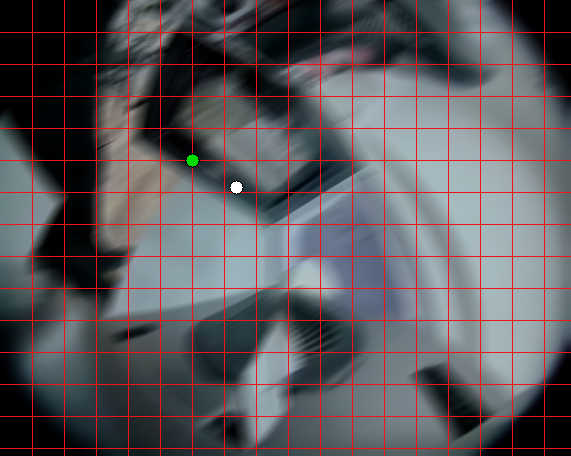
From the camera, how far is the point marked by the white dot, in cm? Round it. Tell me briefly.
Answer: The camera is 24 centimeters from the point marked by the white dot.
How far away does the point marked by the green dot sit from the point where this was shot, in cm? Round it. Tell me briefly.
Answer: Close to 19 centimeters.
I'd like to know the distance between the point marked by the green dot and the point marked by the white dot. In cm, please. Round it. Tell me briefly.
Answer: About 9 centimeters apart.
